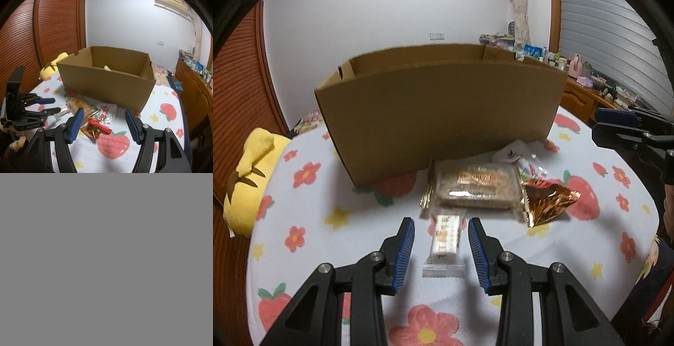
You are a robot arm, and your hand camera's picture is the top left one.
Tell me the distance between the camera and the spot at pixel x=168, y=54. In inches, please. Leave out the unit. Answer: 56.5
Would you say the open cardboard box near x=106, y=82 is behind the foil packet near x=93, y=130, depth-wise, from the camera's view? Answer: yes
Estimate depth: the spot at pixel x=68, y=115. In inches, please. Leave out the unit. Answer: 9.0
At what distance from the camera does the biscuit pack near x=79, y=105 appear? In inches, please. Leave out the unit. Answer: 9.3
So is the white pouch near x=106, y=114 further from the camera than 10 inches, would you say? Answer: no
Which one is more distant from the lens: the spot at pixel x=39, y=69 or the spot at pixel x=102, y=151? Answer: spot at pixel x=39, y=69
